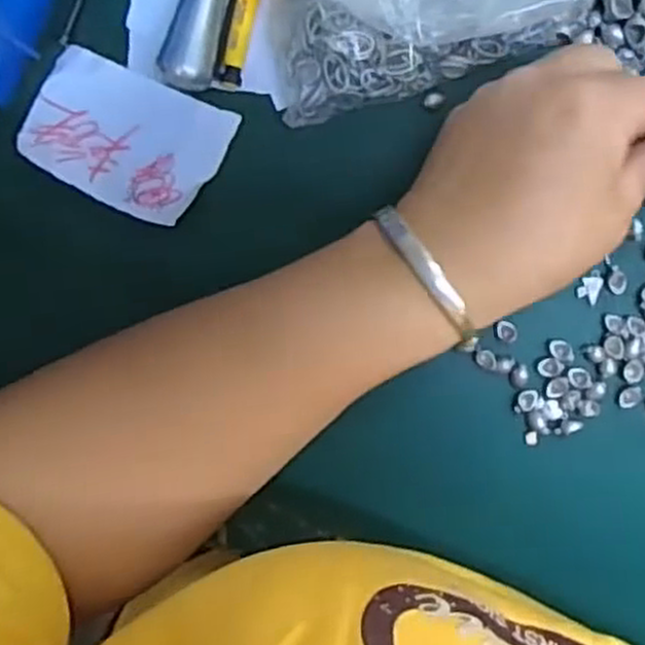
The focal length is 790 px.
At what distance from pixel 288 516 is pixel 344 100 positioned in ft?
0.564

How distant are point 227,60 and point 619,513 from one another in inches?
9.96

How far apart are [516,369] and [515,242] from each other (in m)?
0.092

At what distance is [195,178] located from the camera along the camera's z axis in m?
0.325

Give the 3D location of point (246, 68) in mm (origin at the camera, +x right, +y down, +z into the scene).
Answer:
(-31, -105, 319)

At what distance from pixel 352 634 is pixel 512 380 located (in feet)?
0.468

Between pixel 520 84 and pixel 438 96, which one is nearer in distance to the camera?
pixel 520 84

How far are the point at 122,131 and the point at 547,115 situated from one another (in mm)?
175

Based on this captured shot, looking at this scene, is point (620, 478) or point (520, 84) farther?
point (620, 478)

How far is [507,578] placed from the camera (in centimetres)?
35.4

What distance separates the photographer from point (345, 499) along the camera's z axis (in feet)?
1.114

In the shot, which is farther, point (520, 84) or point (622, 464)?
point (622, 464)

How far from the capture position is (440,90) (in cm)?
31.7

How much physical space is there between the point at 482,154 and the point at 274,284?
9.0cm

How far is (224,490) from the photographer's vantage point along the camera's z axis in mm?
293

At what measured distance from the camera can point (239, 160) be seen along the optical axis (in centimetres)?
32.3

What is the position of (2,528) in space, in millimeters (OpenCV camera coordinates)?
(-87, 55, 237)

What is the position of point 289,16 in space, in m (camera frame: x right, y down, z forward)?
(-0.013, -0.123, 0.306)

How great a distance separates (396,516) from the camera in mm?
346

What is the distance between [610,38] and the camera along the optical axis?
1.017ft

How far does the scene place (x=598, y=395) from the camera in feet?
1.070
